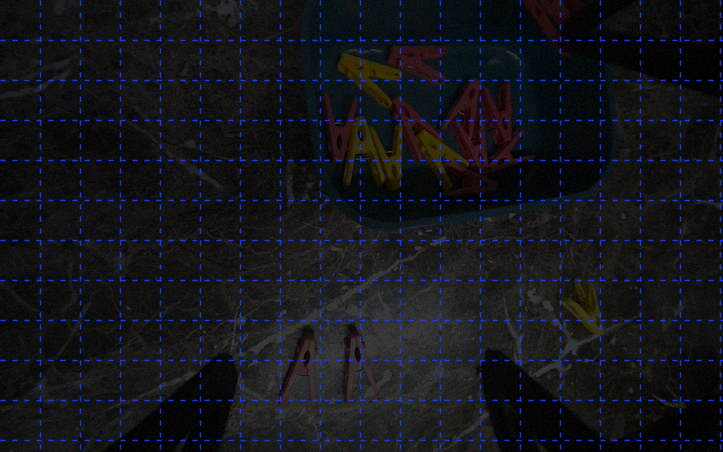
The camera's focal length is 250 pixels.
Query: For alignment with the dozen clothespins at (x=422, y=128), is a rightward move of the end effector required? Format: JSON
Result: {"value": true}
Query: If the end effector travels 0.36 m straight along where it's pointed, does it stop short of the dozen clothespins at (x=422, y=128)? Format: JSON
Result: {"value": false}
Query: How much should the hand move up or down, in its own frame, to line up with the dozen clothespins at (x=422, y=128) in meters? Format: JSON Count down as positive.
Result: {"down_m": -0.053}
